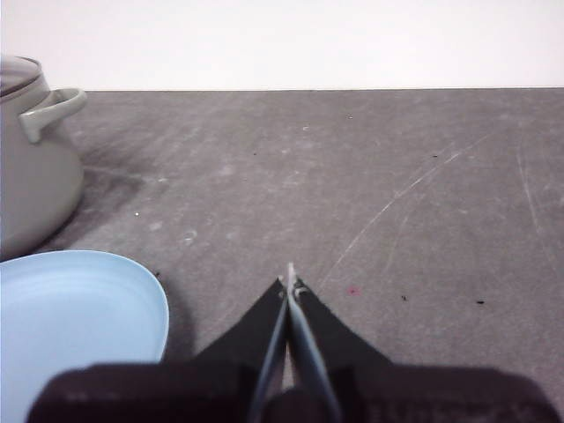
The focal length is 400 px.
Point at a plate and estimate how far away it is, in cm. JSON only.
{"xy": [74, 322], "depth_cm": 28.1}
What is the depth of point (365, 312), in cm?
28.5
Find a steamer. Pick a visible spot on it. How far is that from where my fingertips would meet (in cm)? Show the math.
Where the fingertips would meet: at (288, 286), depth ≈ 13.4 cm
Steamer: at (31, 163), depth ≈ 32.7 cm
Forward = object depth - fingertip depth = 32.7 - 13.4 = 19.3 cm
Right of the fingertips ≈ -21.1 cm
Down from the fingertips ≈ -6.4 cm
Distance = sqrt(forward^2 + right^2 + down^2) = sqrt(19.3^2 + (-21.1)^2 + (-6.4)^2) = 29.3 cm
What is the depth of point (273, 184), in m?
0.452
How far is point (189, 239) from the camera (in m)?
0.370
